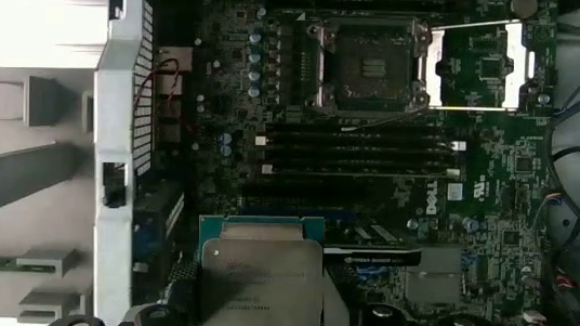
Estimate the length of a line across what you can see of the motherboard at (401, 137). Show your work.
Real span ≈ 28.3 cm
Opposite edges: (182, 121), (542, 148)
Span in the image = √((542 - 182)² + (148 - 121)²) = 361 px
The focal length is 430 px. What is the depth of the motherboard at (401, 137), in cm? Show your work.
Distance from the camera = focal length × real span / span in the image = 430 × 28.3 / 361 = 33.7 cm
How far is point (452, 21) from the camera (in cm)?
33.1
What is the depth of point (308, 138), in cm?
33.2
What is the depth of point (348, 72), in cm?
33.0
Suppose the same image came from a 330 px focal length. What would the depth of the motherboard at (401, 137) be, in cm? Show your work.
Distance from the camera = focal length × real span / span in the image = 330 × 28.3 / 361 = 25.9 cm
